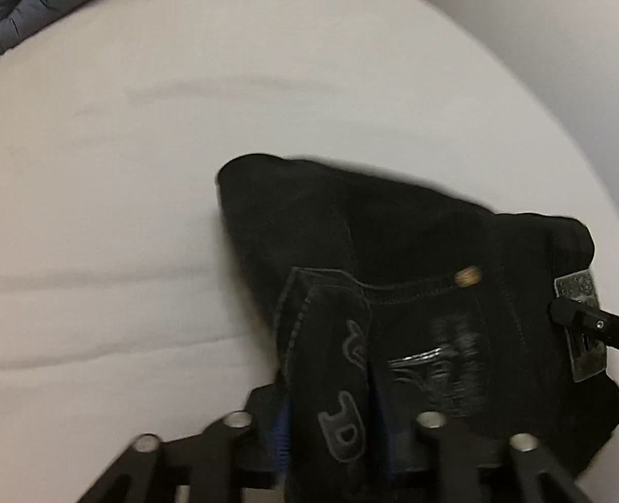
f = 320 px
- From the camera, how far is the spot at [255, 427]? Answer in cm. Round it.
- Approximately 7 cm.
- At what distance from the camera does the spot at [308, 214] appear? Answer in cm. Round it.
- About 14 cm from the camera.
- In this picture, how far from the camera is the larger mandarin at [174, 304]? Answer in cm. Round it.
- I'd need a view that shows the larger mandarin, and this one doesn't.
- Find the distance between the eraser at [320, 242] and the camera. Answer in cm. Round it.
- I can't answer that: there isn't an eraser in the photo.
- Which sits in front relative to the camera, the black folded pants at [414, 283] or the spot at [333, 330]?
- That's the spot at [333, 330].
